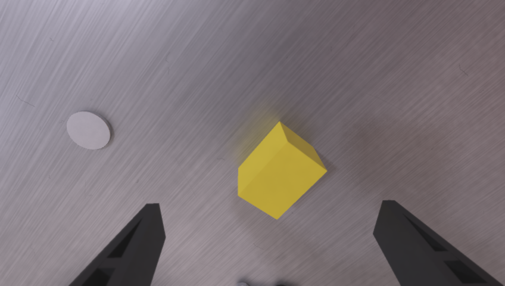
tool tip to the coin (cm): 10.1
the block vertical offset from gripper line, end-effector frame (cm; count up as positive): 0.7
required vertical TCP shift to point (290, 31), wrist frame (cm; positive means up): 6.4
